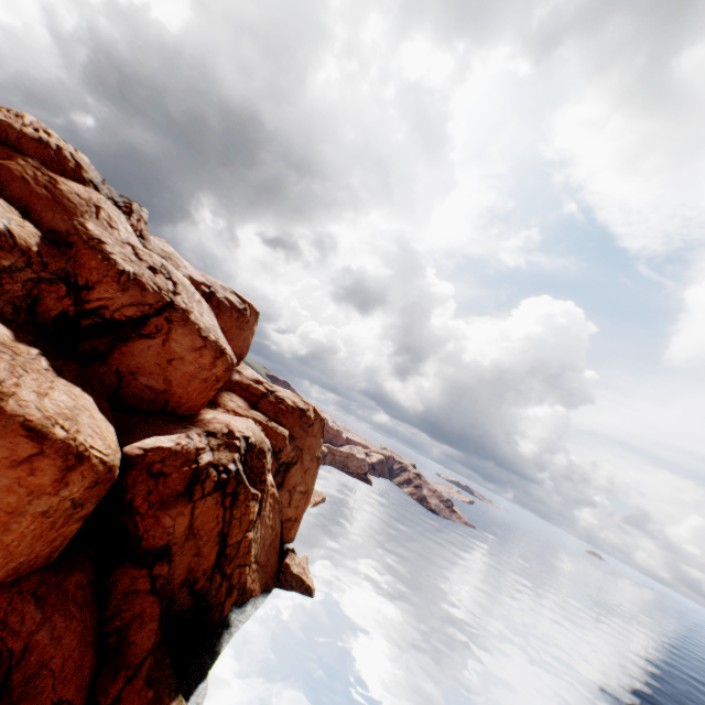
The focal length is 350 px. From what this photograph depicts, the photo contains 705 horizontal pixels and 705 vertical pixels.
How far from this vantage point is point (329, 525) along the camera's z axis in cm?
6725

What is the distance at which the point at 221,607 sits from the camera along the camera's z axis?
30609 millimetres

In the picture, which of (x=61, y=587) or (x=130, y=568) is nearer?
(x=61, y=587)

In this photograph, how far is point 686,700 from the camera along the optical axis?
231 feet

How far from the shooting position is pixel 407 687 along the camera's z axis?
35.1 metres

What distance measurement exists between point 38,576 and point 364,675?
3009 centimetres

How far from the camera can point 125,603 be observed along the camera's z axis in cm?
2231

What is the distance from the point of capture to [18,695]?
1656 cm

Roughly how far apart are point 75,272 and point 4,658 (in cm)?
2293

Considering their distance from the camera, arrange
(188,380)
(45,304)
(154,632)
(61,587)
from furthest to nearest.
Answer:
(188,380)
(45,304)
(154,632)
(61,587)

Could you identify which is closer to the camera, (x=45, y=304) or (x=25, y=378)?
(x=25, y=378)

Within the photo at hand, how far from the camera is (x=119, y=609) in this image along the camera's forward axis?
866 inches

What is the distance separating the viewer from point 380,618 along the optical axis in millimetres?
44938

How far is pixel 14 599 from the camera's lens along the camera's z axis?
1781cm

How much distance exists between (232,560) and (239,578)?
2609mm

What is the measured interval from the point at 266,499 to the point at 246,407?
12.9 meters

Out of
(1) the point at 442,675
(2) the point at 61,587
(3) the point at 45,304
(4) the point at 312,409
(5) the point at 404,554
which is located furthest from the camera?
(5) the point at 404,554

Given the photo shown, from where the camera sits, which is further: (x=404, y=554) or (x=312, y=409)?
(x=404, y=554)

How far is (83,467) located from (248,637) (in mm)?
23199

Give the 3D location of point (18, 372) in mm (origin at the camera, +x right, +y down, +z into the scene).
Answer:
(-18346, 1118, 19344)

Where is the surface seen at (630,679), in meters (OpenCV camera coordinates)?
(52.47, 61.62, 66.50)

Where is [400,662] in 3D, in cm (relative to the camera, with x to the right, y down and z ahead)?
(522, 3376, 3838)

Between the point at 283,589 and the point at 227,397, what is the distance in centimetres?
2378
